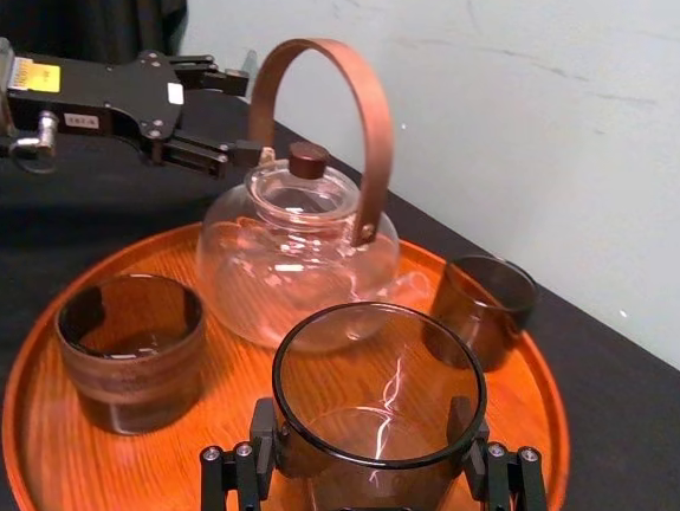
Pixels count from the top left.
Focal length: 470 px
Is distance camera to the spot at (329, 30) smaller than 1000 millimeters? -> Yes
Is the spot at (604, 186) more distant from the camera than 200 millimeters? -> Yes
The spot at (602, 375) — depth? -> The spot at (602, 375) sits about 345 millimeters away.
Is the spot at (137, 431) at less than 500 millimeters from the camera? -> Yes
